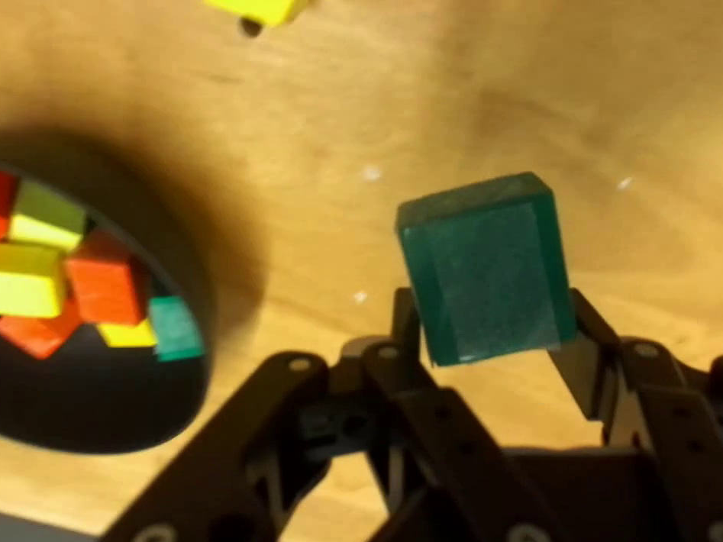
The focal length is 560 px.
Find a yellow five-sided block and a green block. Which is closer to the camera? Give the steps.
Yellow five-sided block: at (6, 277), depth ≈ 23.7 cm
Green block: at (478, 230), depth ≈ 13.3 cm
Depths: 13.3 < 23.7
Answer: green block
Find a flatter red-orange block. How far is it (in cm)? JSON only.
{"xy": [108, 277], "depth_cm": 24.7}
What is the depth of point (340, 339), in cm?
31.7
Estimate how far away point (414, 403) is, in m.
0.098
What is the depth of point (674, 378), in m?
0.115
